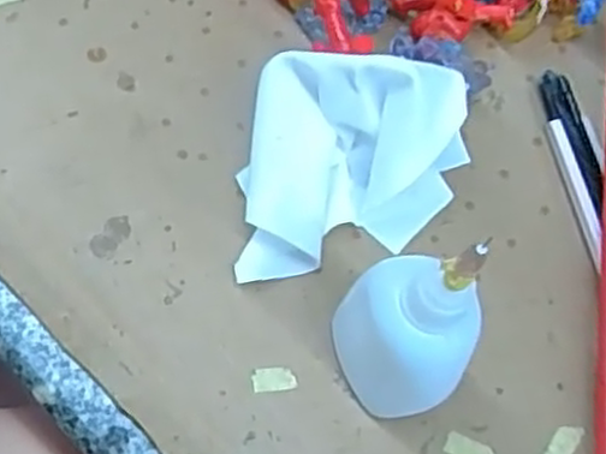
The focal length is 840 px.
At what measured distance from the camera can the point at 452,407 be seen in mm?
290

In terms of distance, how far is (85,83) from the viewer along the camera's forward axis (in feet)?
1.038

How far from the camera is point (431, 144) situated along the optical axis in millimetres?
295

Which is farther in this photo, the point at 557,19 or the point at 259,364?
the point at 557,19

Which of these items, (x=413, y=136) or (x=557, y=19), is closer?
(x=413, y=136)

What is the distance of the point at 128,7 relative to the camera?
13.06 inches

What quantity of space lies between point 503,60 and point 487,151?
0.042 meters

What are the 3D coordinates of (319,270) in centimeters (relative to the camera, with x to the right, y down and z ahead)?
(0.5, 1.6, 30.0)

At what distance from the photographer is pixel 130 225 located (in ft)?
0.970

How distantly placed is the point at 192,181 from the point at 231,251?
0.031 metres

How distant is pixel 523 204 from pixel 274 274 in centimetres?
9.9

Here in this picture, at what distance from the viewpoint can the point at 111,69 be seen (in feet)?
1.053

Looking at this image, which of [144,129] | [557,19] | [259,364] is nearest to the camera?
[259,364]

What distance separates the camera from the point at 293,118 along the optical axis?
0.976 ft

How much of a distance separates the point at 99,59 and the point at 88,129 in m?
0.031

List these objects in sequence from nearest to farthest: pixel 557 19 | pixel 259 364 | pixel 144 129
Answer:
pixel 259 364 → pixel 144 129 → pixel 557 19

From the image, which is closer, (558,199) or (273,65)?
(273,65)

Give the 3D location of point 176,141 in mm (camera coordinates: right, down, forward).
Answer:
(-48, -32, 313)

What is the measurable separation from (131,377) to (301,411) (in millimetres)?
58

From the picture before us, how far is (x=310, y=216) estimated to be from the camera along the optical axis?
29.3cm

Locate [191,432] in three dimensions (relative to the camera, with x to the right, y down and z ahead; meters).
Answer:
(-0.037, 0.068, 0.273)

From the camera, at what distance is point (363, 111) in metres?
0.292

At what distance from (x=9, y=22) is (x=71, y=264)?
0.351 ft
